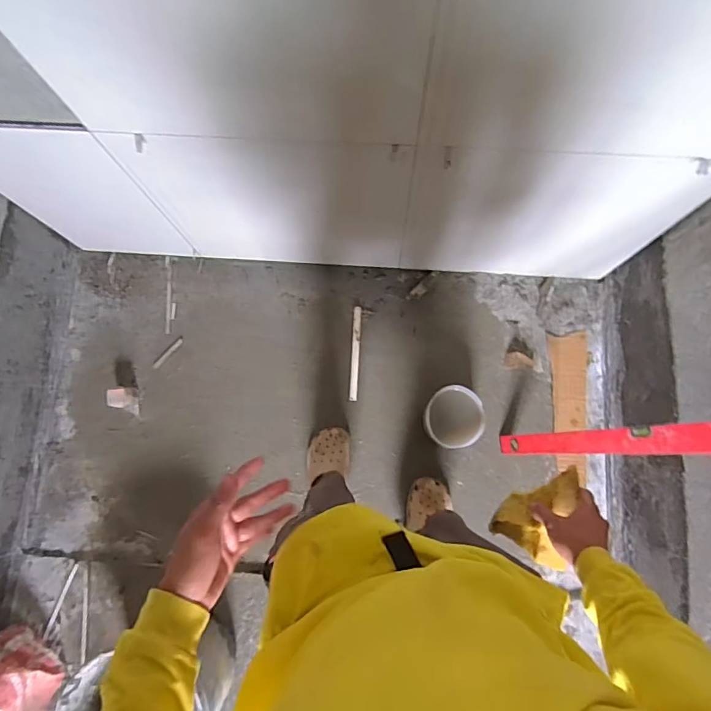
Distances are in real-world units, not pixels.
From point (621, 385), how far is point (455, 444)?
0.472 m

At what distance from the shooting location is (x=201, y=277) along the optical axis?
4.947ft

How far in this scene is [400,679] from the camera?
10.89 inches

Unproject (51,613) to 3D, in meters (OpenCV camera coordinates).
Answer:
(-0.806, 0.684, 1.285)

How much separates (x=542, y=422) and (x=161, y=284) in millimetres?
1202

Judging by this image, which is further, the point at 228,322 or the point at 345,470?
the point at 228,322

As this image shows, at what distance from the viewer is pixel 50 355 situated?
142.2 centimetres

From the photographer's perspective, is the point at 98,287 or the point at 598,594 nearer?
the point at 598,594

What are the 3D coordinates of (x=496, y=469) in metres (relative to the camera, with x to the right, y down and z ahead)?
(0.390, 0.315, 1.344)

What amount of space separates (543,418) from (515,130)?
797mm

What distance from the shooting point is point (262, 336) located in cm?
147.4

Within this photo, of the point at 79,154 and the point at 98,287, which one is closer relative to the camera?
the point at 79,154

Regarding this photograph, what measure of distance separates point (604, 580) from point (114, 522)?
1.287m

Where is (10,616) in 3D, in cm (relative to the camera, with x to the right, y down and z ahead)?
(-90.6, 68.4, 127.3)

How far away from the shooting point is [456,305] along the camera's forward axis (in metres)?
1.443

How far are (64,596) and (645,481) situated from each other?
1.509m

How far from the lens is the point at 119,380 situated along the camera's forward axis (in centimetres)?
143.5

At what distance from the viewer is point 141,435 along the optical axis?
1.418 metres

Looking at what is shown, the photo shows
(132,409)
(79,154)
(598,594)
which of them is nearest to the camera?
(598,594)

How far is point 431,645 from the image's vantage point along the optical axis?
1.011ft

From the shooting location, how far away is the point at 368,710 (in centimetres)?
25.1

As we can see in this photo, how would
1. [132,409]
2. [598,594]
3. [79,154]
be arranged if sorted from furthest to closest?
[132,409] → [79,154] → [598,594]

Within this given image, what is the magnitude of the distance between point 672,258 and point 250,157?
1.048 m
